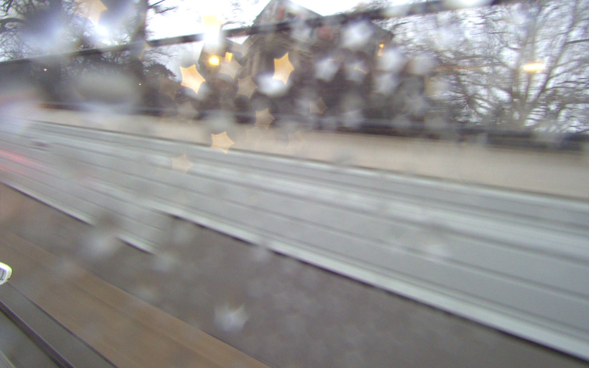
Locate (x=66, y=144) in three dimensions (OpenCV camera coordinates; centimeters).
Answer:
(-357, -71, 470)

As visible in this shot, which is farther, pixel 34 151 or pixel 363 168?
pixel 34 151

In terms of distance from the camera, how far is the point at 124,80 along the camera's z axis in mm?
4288

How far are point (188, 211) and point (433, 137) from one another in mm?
8059

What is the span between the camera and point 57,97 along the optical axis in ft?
18.1

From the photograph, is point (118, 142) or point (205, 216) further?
point (118, 142)

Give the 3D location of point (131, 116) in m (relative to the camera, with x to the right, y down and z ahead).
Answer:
(-2.11, -0.93, 3.90)

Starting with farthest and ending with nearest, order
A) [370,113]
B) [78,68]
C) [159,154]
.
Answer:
[78,68] → [159,154] → [370,113]

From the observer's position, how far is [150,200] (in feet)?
11.4

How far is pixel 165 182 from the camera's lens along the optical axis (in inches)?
133

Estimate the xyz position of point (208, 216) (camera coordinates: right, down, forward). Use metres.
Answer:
(-0.87, 0.24, 3.00)

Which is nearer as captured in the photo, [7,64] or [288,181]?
[288,181]

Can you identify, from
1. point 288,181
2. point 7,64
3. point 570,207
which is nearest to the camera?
point 570,207

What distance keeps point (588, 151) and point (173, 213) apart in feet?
33.6

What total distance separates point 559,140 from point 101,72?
1086 centimetres

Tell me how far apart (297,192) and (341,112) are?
721mm

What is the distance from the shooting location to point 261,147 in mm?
11696

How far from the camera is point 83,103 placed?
4.97 meters

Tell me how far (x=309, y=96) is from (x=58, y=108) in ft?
15.6

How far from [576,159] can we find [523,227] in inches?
352

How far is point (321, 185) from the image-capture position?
94.1 inches

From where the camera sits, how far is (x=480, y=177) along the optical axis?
6.25 feet

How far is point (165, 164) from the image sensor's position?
3.41m
